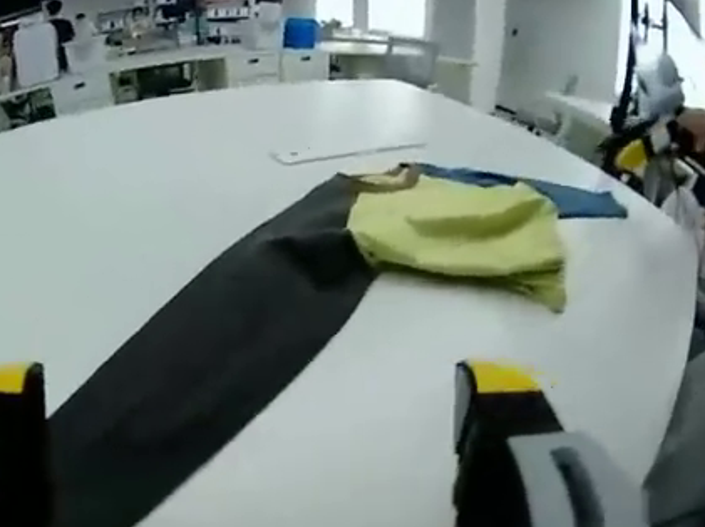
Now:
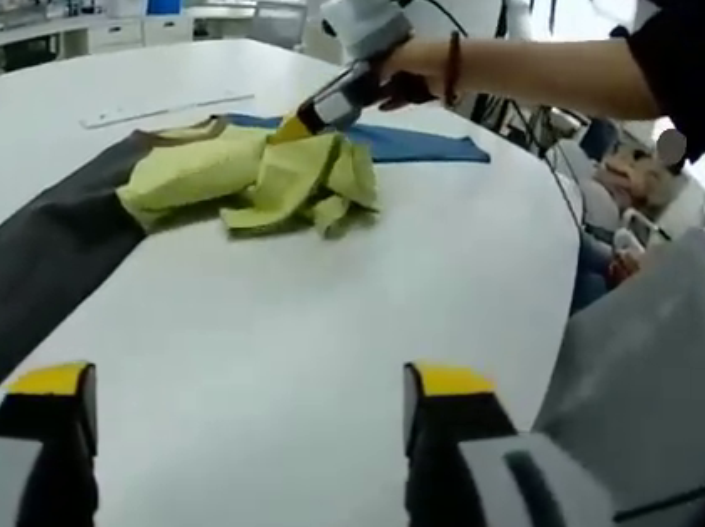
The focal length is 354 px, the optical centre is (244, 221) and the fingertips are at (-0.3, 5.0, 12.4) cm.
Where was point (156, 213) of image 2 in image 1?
[388, 258]
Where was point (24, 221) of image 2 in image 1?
[253, 253]
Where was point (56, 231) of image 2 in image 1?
[290, 266]
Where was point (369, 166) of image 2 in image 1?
[556, 226]
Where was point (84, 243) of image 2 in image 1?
[320, 281]
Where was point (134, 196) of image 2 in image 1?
[367, 239]
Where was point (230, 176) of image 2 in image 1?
[450, 228]
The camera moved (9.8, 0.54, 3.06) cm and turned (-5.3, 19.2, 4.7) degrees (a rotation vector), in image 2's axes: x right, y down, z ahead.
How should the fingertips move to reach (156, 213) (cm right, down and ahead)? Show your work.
Match in image 1: (388, 258)
Lens distortion: too large to triangulate
Depth by eye ≈ 28.9 cm
Right of the camera ≈ -7.4 cm
Down from the camera ≈ -0.7 cm
Offset = (right, down, depth) - fingertips = (-7.4, -0.7, 28.9) - (-0.3, 5.0, 12.4) = (-7.1, -5.7, 16.5) cm
Between the fingers? no
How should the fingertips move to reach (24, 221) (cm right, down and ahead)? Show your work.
Match in image 1: (253, 253)
Lens distortion: too large to triangulate
Depth by eye ≈ 27.4 cm
Right of the camera ≈ -19.9 cm
Down from the camera ≈ 0.0 cm
Offset = (right, down, depth) - fingertips = (-19.9, 0.0, 27.4) - (-0.3, 5.0, 12.4) = (-19.6, -5.0, 15.0) cm
Between the fingers? no
